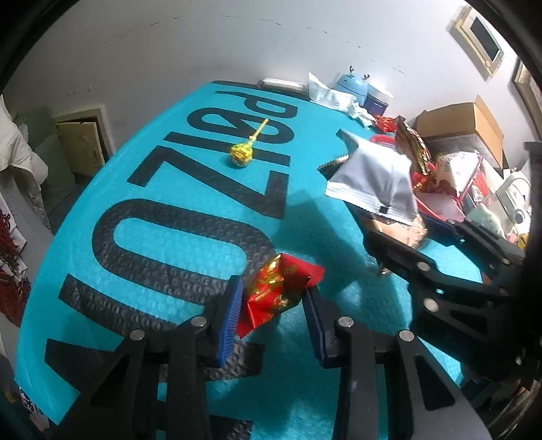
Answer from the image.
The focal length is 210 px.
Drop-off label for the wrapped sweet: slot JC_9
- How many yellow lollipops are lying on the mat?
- Just one
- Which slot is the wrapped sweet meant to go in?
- Slot JC_9
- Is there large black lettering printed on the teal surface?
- Yes, big black letters run across the teal surface.
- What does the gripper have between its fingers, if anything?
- It has a small, shiny red and gold wrapped item at its fingertips.
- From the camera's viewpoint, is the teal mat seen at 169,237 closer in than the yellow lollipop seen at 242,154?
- yes
